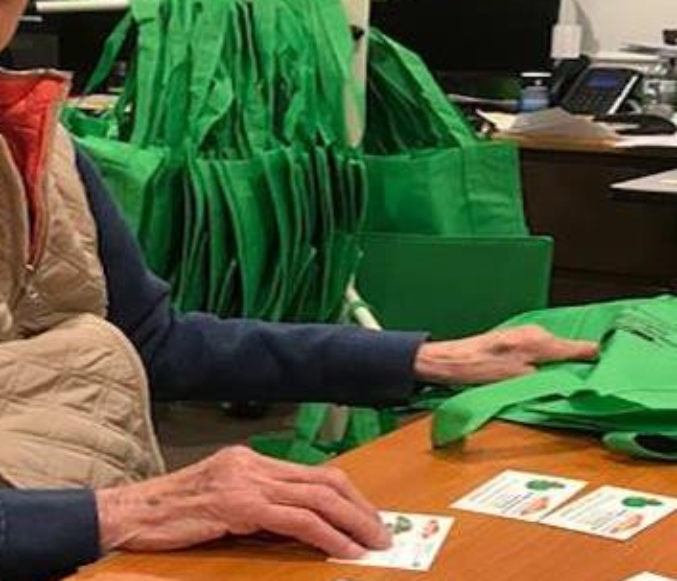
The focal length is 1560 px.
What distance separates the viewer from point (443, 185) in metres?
2.09

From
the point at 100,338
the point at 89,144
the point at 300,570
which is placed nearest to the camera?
the point at 300,570

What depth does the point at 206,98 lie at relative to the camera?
1.94 metres

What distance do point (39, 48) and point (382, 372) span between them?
316 centimetres

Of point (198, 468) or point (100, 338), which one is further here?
point (100, 338)

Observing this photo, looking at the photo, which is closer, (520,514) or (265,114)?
(520,514)

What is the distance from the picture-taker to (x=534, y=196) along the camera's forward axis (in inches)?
134

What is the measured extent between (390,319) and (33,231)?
30.0 inches

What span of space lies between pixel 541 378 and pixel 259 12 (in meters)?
0.79

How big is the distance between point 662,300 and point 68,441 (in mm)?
690

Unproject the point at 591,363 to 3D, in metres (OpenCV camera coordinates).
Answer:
(0.24, 0.07, 1.52)

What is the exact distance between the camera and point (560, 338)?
1.57 metres

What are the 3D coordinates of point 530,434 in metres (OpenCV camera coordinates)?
(0.17, 0.13, 1.38)

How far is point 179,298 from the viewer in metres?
1.89

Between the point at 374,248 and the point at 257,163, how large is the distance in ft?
0.76

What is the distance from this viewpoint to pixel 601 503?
47.8 inches

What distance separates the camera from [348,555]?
1.08m

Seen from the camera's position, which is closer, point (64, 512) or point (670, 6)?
point (64, 512)

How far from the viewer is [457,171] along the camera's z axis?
2.10 meters

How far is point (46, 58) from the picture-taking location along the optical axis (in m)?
4.48

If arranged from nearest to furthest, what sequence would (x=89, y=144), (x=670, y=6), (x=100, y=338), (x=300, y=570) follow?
(x=300, y=570)
(x=100, y=338)
(x=89, y=144)
(x=670, y=6)

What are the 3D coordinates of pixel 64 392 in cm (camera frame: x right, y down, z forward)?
(-24, 9, 136)

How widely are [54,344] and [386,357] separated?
14.6 inches
